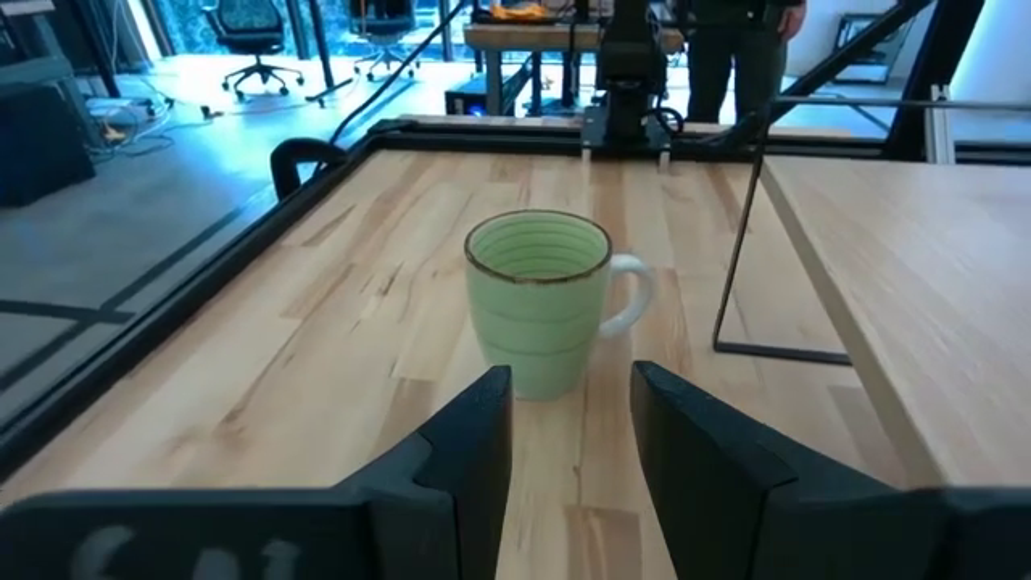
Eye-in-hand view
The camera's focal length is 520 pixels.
<question>Would you mind estimating how wide the green mug seen at column 542, row 265 is in inches?</question>
<answer>3.9</answer>
<question>Could you tell me how far apart the green mug seen at column 542, row 265 and the handle seen at column 629, row 265 really are in inches?</question>
<answer>2.2</answer>
